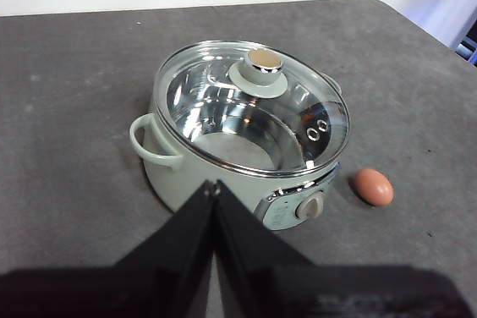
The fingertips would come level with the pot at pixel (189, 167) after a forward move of 9.2in.
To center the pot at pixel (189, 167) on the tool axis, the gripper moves 0.9in to the left and 4.5in down.
